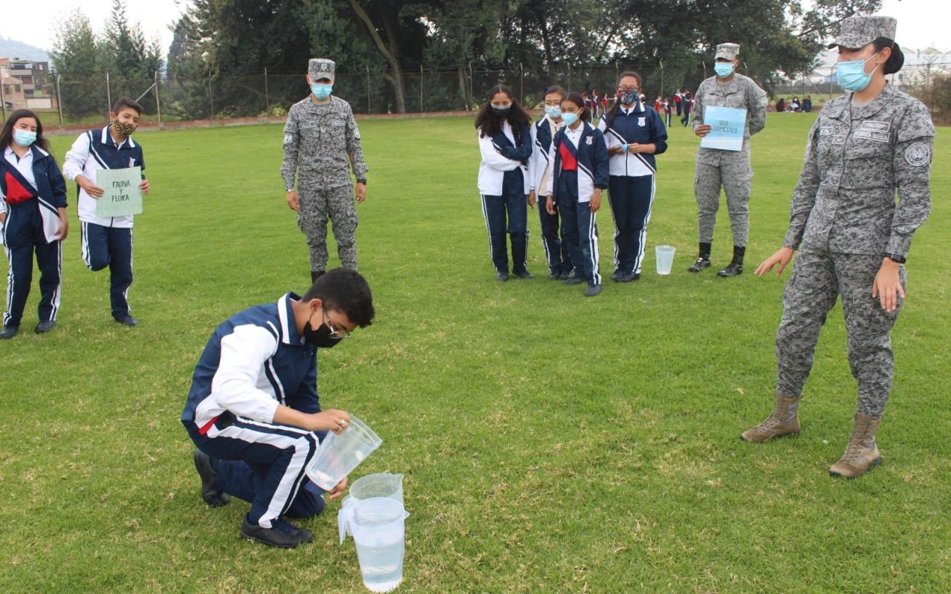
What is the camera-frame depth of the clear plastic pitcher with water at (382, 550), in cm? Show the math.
Edge pixels: (379, 497), (374, 592)
Real span parallel to the image plane ≈ 38.3 cm
Span in the image = √((379 - 374)² + (592 - 497)²) = 95 px
Focal length ≈ 750 px
Depth = focal length · real span / span in the image = 750 · 38.3 / 95 = 302.4 cm
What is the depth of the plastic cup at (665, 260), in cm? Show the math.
Edge pixels: (665, 245), (665, 275)
Real span parallel to the image plane ≈ 31.3 cm
Span in the image = 275 - 245 = 30 px
Depth = focal length · real span / span in the image = 750 · 31.3 / 30 = 782.5 cm
